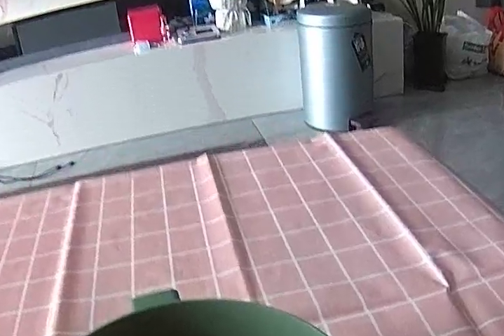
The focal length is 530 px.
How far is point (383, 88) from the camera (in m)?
1.900
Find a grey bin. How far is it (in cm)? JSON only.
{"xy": [335, 34], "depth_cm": 153.2}
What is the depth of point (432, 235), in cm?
49.2
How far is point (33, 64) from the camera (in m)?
1.811
